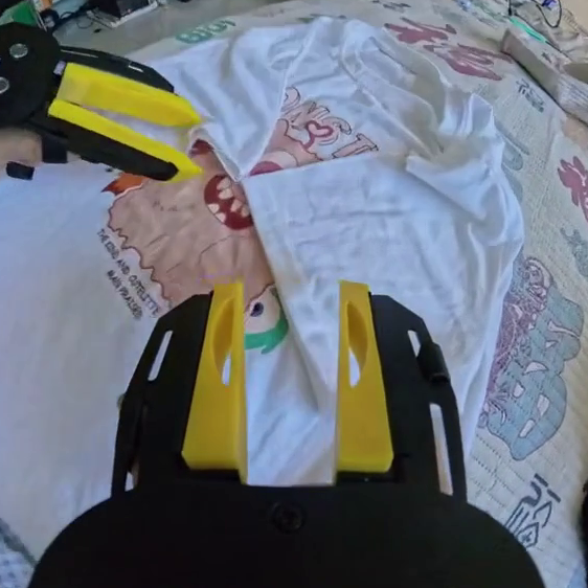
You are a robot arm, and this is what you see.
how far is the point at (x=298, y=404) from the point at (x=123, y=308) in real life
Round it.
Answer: 14 centimetres.
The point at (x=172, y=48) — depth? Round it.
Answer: 28 centimetres.
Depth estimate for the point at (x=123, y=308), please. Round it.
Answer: 19 centimetres.
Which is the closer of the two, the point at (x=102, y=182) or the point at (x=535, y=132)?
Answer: The point at (x=102, y=182).
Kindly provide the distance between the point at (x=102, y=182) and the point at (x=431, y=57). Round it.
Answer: 44 centimetres.
